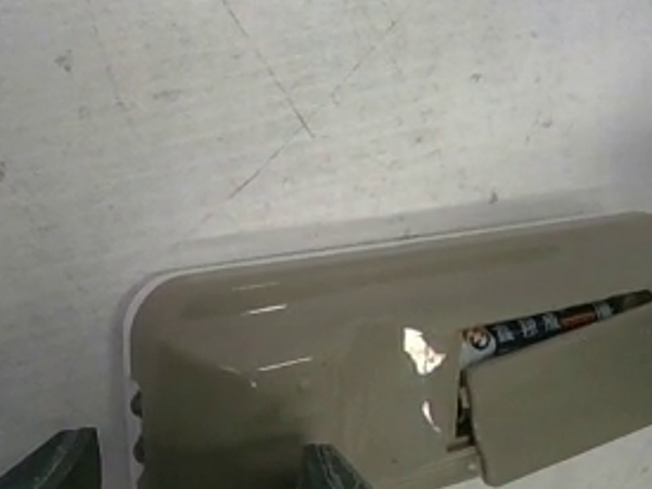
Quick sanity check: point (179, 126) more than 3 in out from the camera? yes
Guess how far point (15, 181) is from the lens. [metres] Close to 0.138 m.
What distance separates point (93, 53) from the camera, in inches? About 5.6 in.
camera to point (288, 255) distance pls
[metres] Its depth is about 0.170 m.
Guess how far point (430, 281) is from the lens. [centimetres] Depth: 16.6 cm.
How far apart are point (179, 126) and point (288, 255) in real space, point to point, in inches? That's roughly 1.3 in.
